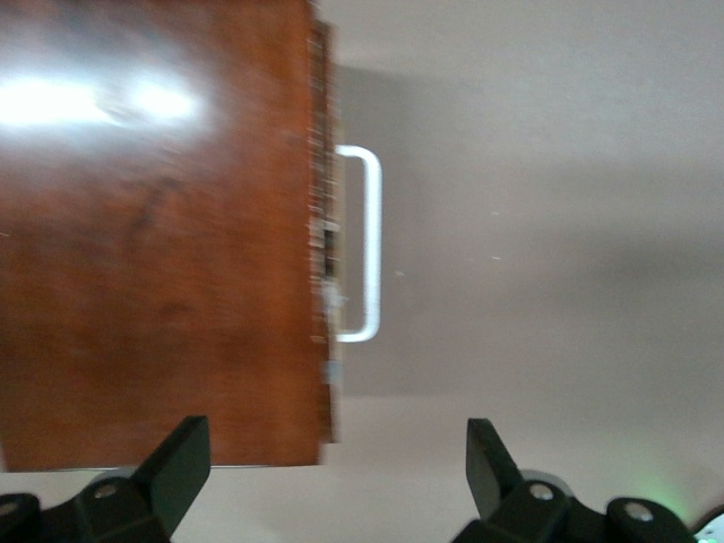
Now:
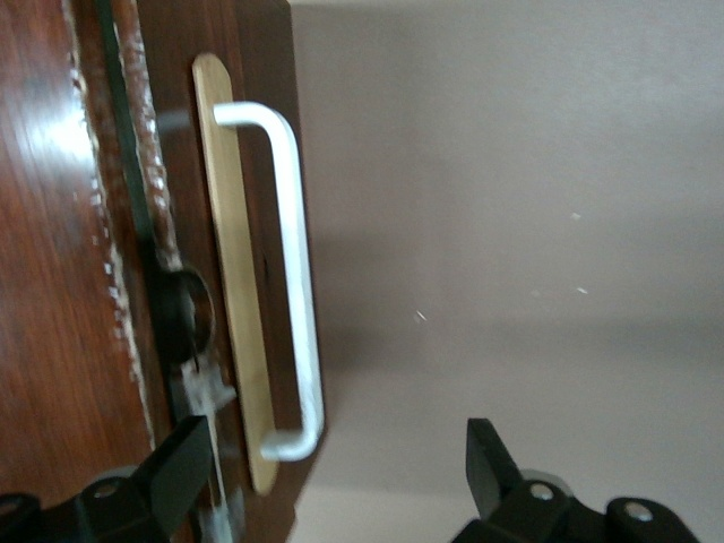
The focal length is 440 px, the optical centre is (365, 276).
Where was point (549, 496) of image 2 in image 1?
on the gripper
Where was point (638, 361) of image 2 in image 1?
[525, 301]
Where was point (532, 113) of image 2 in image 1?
[473, 150]
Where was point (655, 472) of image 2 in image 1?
[531, 368]
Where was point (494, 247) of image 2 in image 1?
[447, 230]
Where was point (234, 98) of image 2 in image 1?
[330, 137]
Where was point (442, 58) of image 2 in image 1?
[423, 111]
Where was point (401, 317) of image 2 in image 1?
[386, 274]
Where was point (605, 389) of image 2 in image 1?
[507, 318]
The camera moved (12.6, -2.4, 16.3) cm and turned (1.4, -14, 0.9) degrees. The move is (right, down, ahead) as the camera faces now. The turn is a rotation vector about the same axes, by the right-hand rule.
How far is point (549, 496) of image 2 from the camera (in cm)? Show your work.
Same point in image 1: it moves with the camera, so can't triangulate
Depth by eye ~ 10.2 cm
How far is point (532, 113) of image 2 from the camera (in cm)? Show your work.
Same point in image 1: (473, 150)
Lens distortion: small
Without the rotation = (473, 150) rotated by (-1.4, 14, -0.9) degrees = (593, 147)
Parallax in x = 593 - 532 = 61 px
Pixels from centre = 593 - 365 = 228 px
Depth = (focal length * move right - pixels from centre * move ahead) / parallax = (440 * 12.6 - 228 * 16.3) / 61 = (5544 - 3716.4) / 61 = 1827.6 / 61 = 30.0 cm
